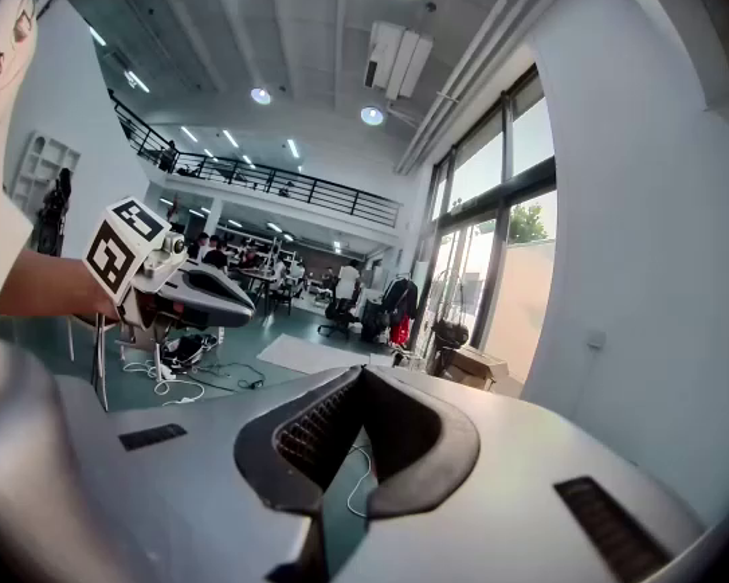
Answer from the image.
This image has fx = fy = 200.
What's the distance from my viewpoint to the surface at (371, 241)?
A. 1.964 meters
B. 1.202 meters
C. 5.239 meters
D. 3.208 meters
C
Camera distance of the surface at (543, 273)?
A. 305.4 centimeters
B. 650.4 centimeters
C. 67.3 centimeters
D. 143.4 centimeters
D
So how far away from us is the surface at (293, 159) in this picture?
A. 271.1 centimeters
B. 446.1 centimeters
B
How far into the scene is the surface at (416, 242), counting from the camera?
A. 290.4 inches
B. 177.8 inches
B
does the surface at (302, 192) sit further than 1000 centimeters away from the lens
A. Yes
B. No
B
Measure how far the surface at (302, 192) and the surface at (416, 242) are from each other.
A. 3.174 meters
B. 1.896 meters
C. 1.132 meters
A
